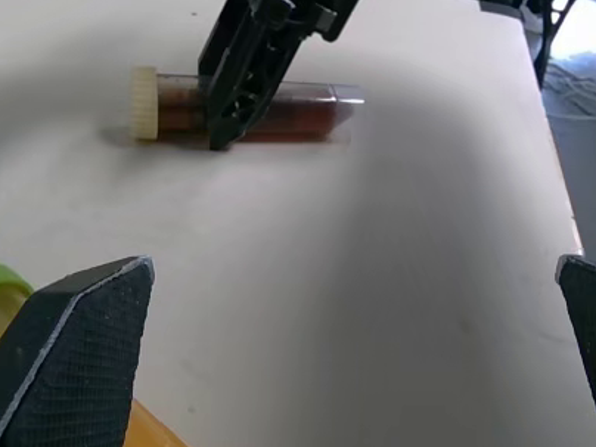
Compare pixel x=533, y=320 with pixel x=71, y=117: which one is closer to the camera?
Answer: pixel x=533, y=320
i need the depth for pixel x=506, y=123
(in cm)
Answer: around 35.8 centimeters
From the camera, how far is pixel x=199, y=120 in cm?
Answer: around 28.3 centimeters
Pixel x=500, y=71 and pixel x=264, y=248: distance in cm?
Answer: around 27.6 centimeters
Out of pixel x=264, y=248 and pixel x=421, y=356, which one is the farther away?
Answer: pixel x=264, y=248
